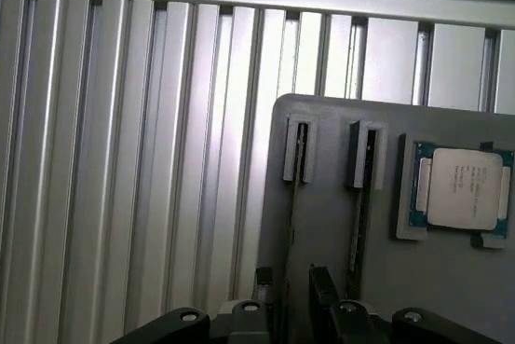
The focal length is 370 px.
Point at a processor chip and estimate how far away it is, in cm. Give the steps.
Location: (465, 183)
Opposite edges: (461, 229), (468, 150)
Apparent span = √((468 - 461)² + (229 - 150)²) = 79 px
Real span ≈ 4.2 cm
Depth = focal length · real span / apparent span = 370 · 4.2 / 79 = 19.7 cm
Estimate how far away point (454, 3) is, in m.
0.21
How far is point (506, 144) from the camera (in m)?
0.20
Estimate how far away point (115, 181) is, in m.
0.22
